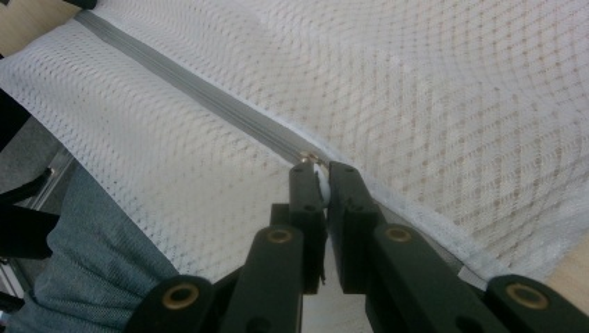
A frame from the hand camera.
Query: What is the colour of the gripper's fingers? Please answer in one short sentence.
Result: The gripper's fingers are black.
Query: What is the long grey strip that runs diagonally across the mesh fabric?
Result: A zipper
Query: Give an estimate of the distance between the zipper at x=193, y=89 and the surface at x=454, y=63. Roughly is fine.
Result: around 16 centimetres
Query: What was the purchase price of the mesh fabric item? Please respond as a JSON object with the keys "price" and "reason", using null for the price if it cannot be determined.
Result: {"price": null, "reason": "The purchase price cannot be determined from the photo."}
